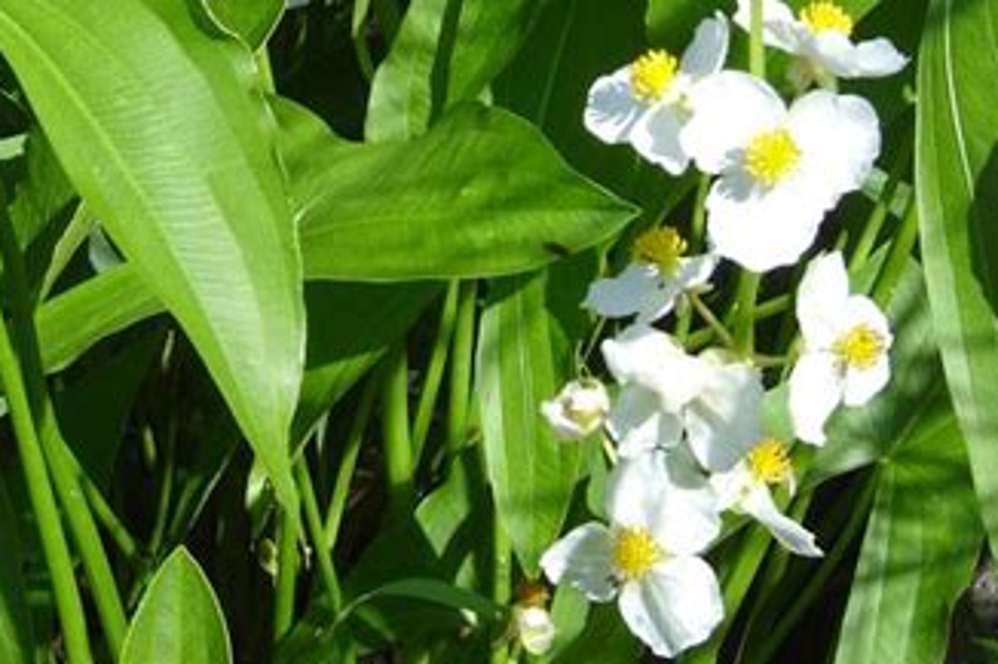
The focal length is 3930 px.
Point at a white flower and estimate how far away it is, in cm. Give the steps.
Location: (650, 555)
Edges: (629, 460), (668, 653)
Apparent size = √((668 - 629)² + (653 - 460)²) = 197 px
Actual size ≈ 3.8 cm
Depth = focal length · actual size / apparent size = 3930 · 3.8 / 197 = 75.8 cm
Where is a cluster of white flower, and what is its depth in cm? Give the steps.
Location: (717, 393)
Edges: (650, 644), (785, 7)
Apparent size = √((785 - 650)² + (644 - 7)²) = 651 px
Actual size ≈ 12.5 cm
Depth = focal length · actual size / apparent size = 3930 · 12.5 / 651 = 75.5 cm
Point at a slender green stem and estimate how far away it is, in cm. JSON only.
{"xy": [22, 429], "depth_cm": 83.1}
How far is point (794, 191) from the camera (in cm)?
74.0
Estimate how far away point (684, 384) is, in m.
0.743
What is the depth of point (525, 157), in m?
0.830
